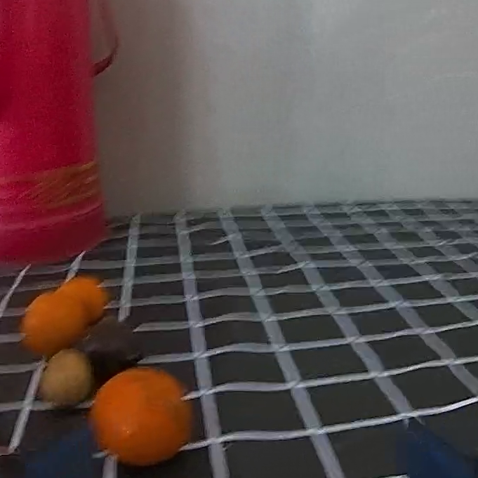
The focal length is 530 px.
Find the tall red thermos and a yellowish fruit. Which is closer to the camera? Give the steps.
Tall red thermos: pixel (25, 71), depth ≈ 36.3 cm
Yellowish fruit: pixel (67, 375), depth ≈ 23.6 cm
Comparison: 23.6 < 36.3
Closer to the camera: yellowish fruit
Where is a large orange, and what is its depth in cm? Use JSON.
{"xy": [141, 415], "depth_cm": 19.6}
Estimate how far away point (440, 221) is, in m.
0.53
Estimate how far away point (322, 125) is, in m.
0.57
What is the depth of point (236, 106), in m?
0.55
